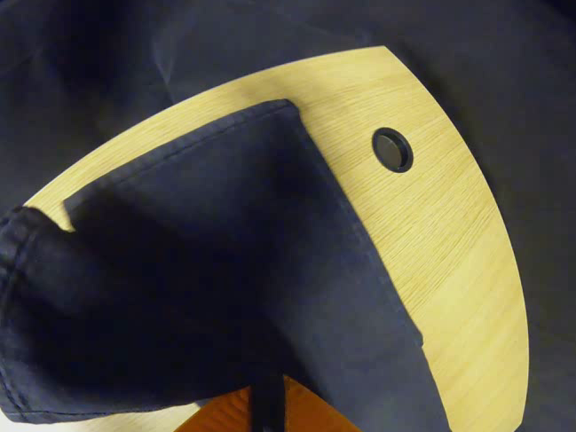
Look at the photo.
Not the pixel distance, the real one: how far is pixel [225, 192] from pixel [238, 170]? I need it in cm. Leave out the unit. 2.4
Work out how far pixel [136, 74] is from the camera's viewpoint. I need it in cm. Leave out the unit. 50.9
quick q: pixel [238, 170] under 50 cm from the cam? Yep
